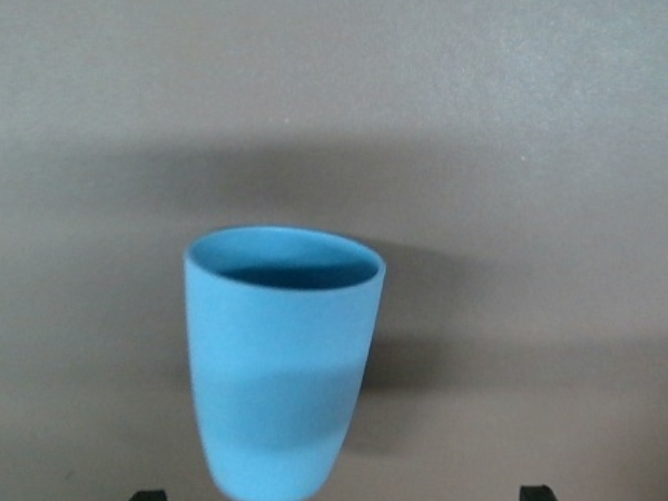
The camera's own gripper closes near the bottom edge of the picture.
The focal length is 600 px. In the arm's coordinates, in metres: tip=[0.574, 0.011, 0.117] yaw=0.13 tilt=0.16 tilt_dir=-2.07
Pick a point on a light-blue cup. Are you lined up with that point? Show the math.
Light-blue cup: at (283, 299)
Going straight down, the gripper lands at: (383, 349)
Offset right in the image: about -0.029 m
Offset up in the image: about 0.042 m
Image right, in the arm's axes = (cos(yaw), sin(yaw)) = (cos(0.13), sin(0.13)) = (0.992, 0.130)
Image up, in the arm's axes = (-sin(yaw), cos(yaw)) = (-0.130, 0.992)
Move = offset right * image right + offset up * image up = -0.029 * (0.992, 0.130) + 0.042 * (-0.130, 0.992) = (-0.034, 0.038) m
Target = tip + move = (0.574, 0.011) + (-0.034, 0.038) = (0.540, 0.049) m
Distance to move = sqrt((-0.034)^2 + 0.038^2) = 0.051 m
Lined up (within 0.02 m)? 0.051 >= 0.02, so no
